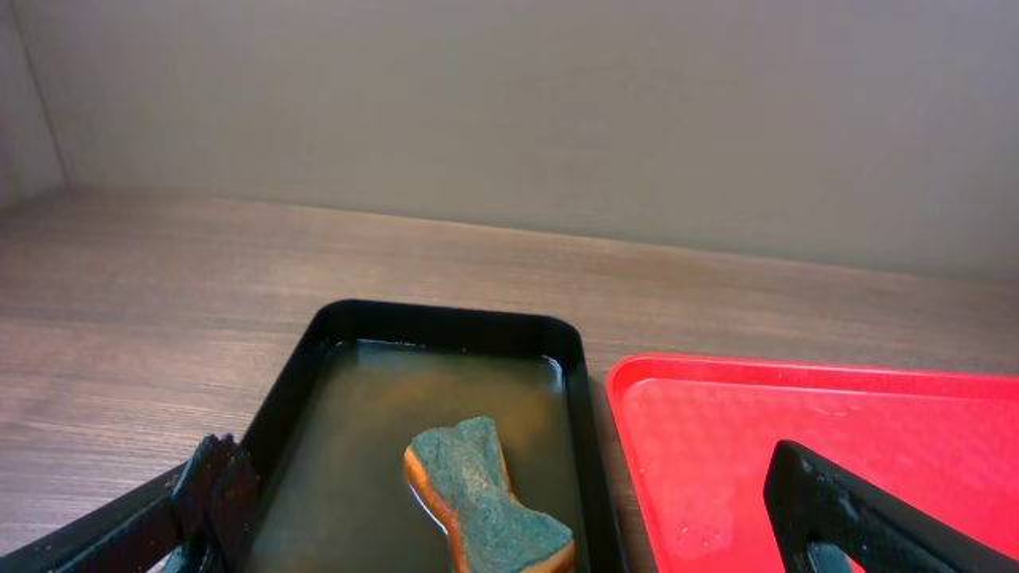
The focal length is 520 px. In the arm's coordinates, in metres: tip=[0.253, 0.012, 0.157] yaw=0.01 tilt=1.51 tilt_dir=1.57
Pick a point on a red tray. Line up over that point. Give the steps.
Red tray: at (917, 428)
Where the gripper would land: below the picture
Gap right in the picture ~ 0.325 m
Gap up in the picture ~ 0.216 m
Picture right, in the arm's axes = (cos(yaw), sin(yaw)) = (cos(0.01), sin(0.01)) = (1.000, 0.010)
Picture up, in the arm's axes = (-sin(yaw), cos(yaw)) = (-0.010, 1.000)
Move = gap right * picture right + gap up * picture up = 0.325 * (1.000, 0.010) + 0.216 * (-0.010, 1.000) = (0.323, 0.219) m
New position = tip + move = (0.253, 0.012) + (0.323, 0.219) = (0.576, 0.231) m
Distance to move = sqrt(0.323**2 + 0.219**2) = 0.390 m
Lined up to begin with (within 0.02 m)? 0.390 >= 0.02, so no
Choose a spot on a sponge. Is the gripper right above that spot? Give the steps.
Sponge: at (507, 538)
Where the gripper would land: below the picture
Gap right in the picture ~ 0.015 m
Gap up in the picture ~ 0.085 m
Picture right, in the arm's axes = (cos(yaw), sin(yaw)) = (cos(0.01), sin(0.01)) = (1.000, 0.010)
Picture up, in the arm's axes = (-sin(yaw), cos(yaw)) = (-0.010, 1.000)
Move = gap right * picture right + gap up * picture up = 0.015 * (1.000, 0.010) + 0.085 * (-0.010, 1.000) = (0.014, 0.085) m
New position = tip + move = (0.253, 0.012) + (0.014, 0.085) = (0.267, 0.097) m
Distance to move = sqrt(0.014**2 + 0.085**2) = 0.086 m
Lined up (within 0.02 m)? 0.086 >= 0.02, so no
